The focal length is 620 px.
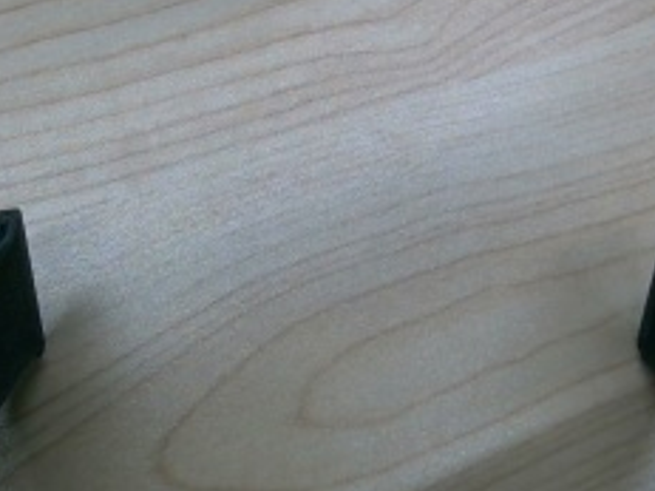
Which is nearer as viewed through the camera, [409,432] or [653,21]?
[409,432]

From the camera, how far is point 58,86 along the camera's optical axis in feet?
0.373

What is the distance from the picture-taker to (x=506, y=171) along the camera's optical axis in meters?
0.112

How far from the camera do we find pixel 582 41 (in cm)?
12.3

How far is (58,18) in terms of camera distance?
11.9 centimetres

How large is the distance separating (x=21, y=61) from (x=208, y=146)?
1.63 inches

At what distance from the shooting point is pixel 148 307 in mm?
100

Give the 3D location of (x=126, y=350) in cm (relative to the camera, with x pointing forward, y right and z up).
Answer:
(9.7, -3.2, -1.7)

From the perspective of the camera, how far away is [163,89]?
114 mm

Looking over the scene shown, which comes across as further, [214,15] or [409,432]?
[214,15]

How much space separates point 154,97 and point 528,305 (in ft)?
0.249

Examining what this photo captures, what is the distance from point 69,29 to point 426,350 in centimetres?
9.1

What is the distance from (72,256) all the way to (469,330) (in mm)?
67

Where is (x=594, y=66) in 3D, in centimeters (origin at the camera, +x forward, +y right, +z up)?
(12.1, 5.1, 3.4)

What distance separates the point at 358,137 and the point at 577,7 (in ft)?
0.179

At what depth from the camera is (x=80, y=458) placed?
0.091 metres

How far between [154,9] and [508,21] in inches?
2.78

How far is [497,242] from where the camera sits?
0.349 feet

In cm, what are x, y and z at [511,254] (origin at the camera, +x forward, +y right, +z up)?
(10.6, 3.1, -0.1)

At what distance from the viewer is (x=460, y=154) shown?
112 millimetres
